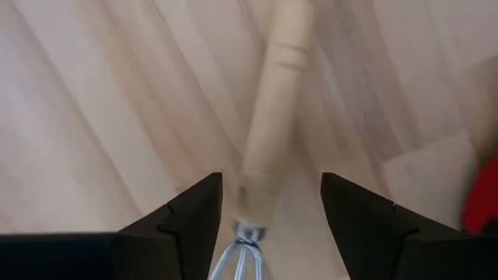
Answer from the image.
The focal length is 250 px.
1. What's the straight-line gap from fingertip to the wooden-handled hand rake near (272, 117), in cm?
3.0 centimetres
